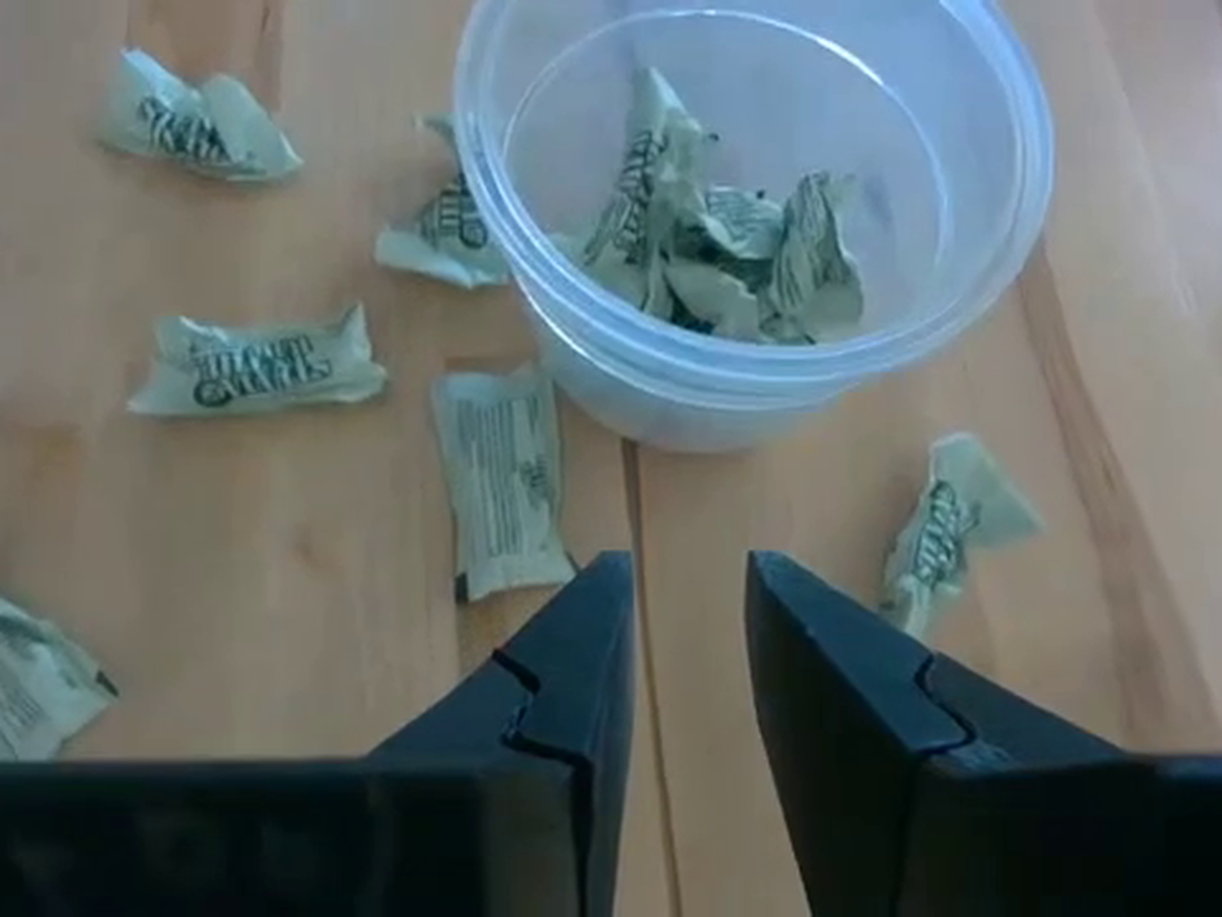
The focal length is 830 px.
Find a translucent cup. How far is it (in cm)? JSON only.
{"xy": [879, 90], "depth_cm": 18.0}
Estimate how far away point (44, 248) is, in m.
0.212
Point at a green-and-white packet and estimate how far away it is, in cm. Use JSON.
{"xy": [8, 678], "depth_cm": 17.6}
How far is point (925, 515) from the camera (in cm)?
20.4
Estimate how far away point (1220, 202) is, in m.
0.255
